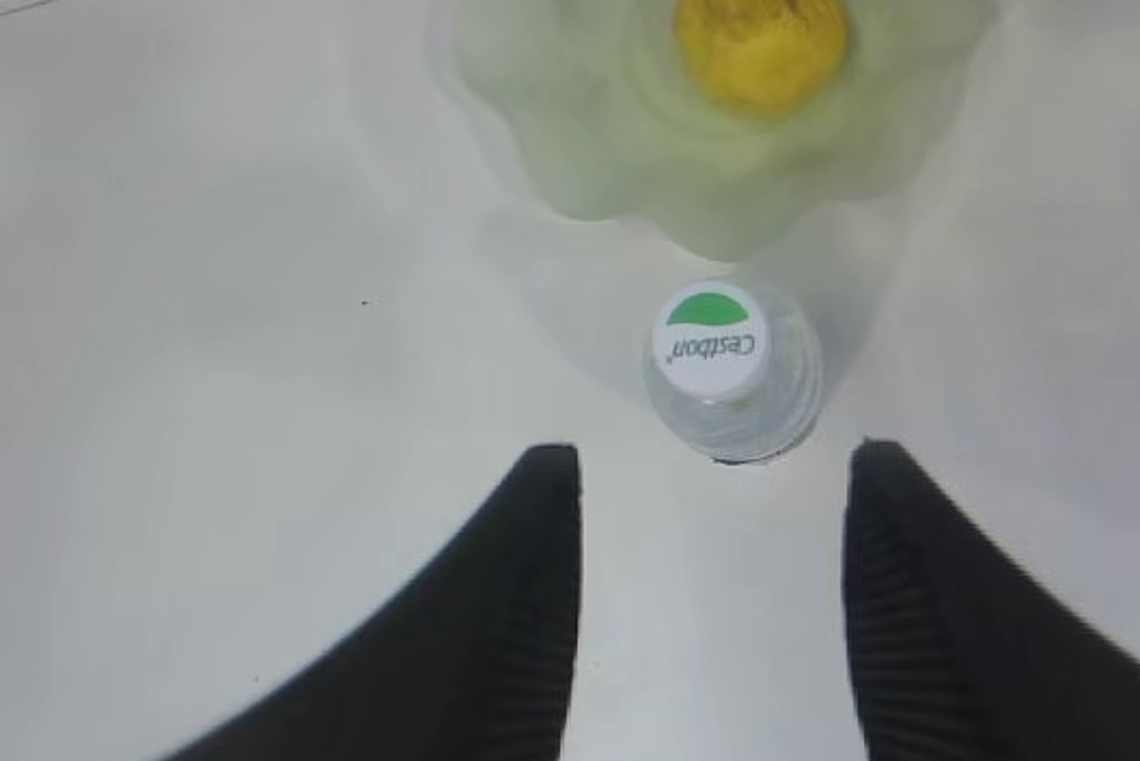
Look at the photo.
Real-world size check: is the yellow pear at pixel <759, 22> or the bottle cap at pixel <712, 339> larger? The yellow pear
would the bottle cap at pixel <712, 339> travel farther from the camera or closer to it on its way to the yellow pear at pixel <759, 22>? Farther
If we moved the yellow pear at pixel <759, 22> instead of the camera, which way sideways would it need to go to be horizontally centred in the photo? Left
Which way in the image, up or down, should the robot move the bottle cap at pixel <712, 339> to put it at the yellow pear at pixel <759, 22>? Up
